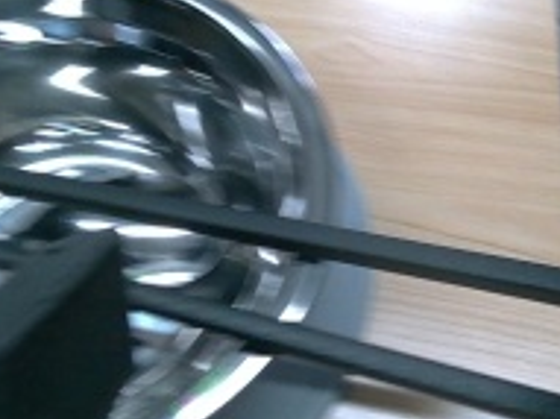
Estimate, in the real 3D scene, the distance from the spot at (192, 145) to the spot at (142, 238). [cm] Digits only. 3.1
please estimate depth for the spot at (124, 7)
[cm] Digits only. 17.5
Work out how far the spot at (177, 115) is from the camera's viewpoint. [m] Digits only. 0.181
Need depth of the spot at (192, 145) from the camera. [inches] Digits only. 7.1
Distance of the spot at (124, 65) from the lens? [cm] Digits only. 18.2
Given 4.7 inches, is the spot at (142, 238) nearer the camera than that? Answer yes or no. no
